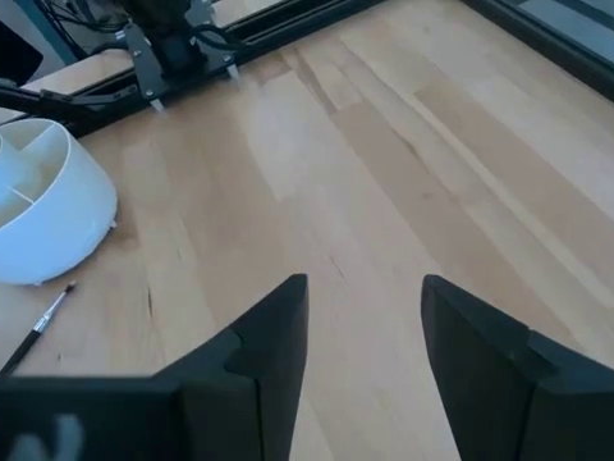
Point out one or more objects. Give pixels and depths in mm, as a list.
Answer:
- cream-white divided container (24, 210): 378 mm

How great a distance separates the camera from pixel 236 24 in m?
0.589

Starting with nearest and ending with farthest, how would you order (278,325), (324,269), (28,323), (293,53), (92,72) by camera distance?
(278,325) < (324,269) < (28,323) < (293,53) < (92,72)

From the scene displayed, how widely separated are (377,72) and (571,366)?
0.486 m

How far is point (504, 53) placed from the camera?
1.527 feet

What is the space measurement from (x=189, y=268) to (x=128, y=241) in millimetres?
84

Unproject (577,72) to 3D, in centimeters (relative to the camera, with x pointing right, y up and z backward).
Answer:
(28.3, 16.5, -41.7)

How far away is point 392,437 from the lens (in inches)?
10.96

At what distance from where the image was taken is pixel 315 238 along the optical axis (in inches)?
15.07

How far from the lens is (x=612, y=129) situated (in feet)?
1.225

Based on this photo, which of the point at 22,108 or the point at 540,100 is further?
the point at 22,108

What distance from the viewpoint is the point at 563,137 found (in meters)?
0.382

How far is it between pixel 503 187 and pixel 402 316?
0.506 feet

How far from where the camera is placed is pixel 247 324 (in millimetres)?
76

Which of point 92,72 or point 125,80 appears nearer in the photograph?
point 125,80

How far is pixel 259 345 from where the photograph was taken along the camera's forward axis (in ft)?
0.225

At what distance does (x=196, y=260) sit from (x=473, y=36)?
0.417 meters

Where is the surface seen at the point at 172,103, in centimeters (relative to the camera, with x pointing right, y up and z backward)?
(-17.7, 16.7, -55.5)
